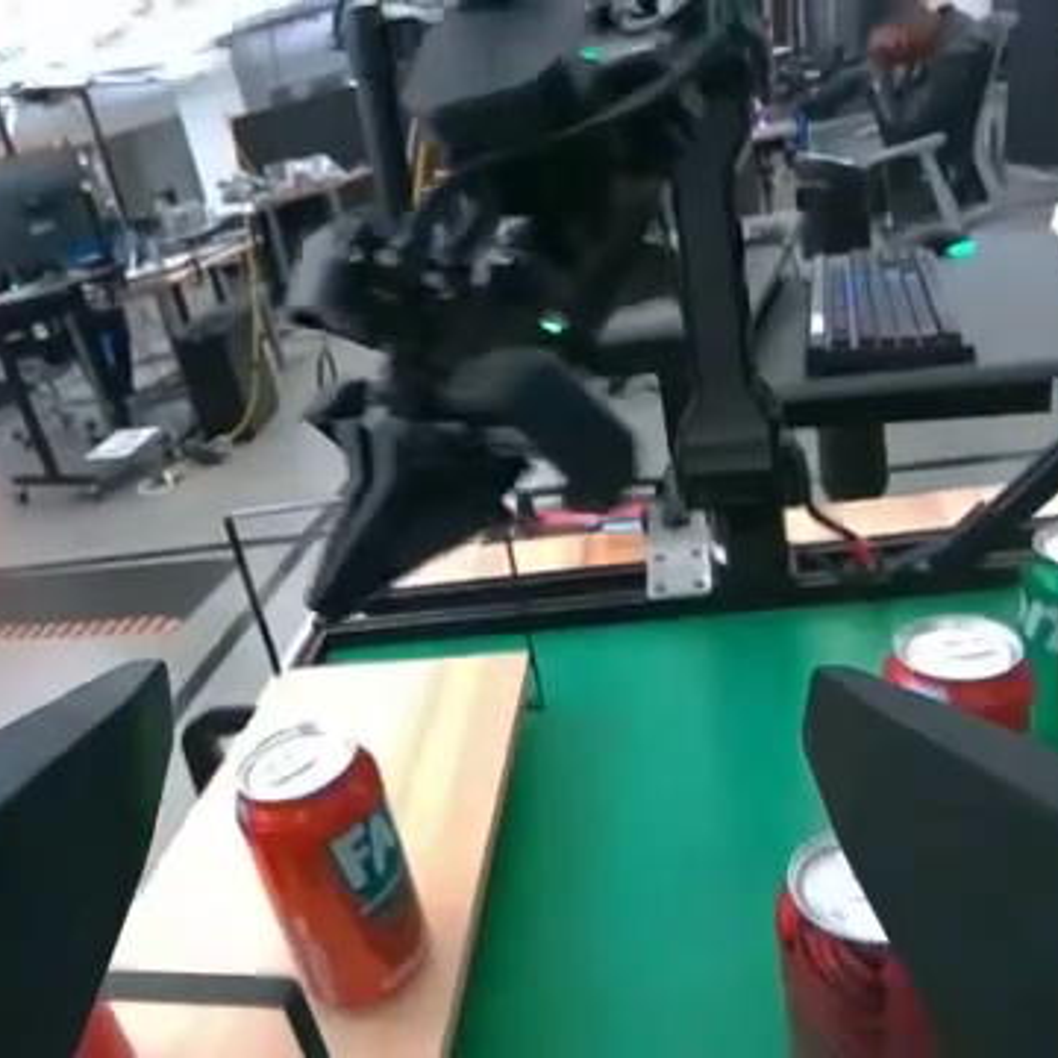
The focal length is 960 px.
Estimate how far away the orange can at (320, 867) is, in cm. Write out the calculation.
Real span ~ 6.1 cm
Edges: (265, 884), (400, 843)
Span in the image = sqrt((400 - 265)**2 + (884 - 843)**2) = 141 px
Distance from the camera = focal length * real span / span in the image = 960 * 6.1 / 141 = 41.5 cm
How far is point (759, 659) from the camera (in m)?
0.685
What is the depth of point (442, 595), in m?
0.868
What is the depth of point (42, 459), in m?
4.553
